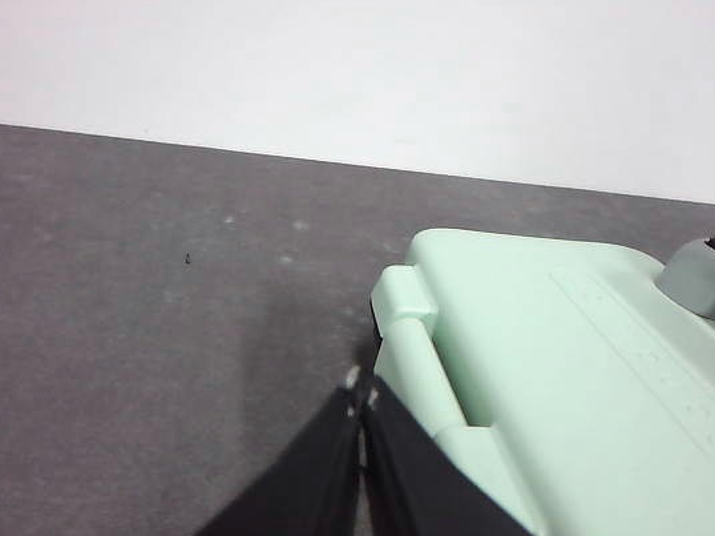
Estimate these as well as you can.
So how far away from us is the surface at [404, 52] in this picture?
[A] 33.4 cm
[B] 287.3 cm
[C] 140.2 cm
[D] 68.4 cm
[D] 68.4 cm
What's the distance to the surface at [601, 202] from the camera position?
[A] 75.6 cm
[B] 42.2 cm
[A] 75.6 cm
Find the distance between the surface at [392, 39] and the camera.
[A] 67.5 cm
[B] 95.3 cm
[A] 67.5 cm
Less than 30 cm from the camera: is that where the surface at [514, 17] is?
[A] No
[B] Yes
[A] No
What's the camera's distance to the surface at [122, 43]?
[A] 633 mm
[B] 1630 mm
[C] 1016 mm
[A] 633 mm
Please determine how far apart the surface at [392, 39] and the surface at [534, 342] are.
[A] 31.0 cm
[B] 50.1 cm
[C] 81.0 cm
[B] 50.1 cm
